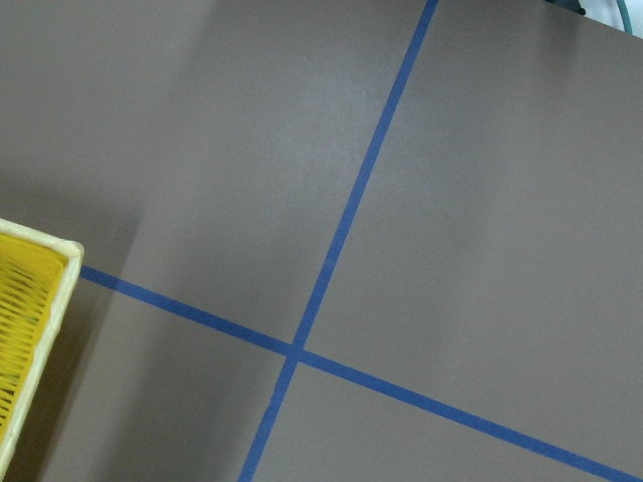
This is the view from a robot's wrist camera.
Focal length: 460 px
Identify the one closer to the camera: the spot at [95, 444] or the spot at [556, 154].
the spot at [95, 444]
Give me the depth of the spot at [329, 189]. Use millimeters.
402 mm
The spot at [425, 235]: more than 980 mm from the lens or not? (Y/N)
N
Report the depth value at the spot at [346, 135]. Use millimeters.
413 mm
How far off is the spot at [556, 154] from the spot at [346, 135] in millimeters?
194 mm
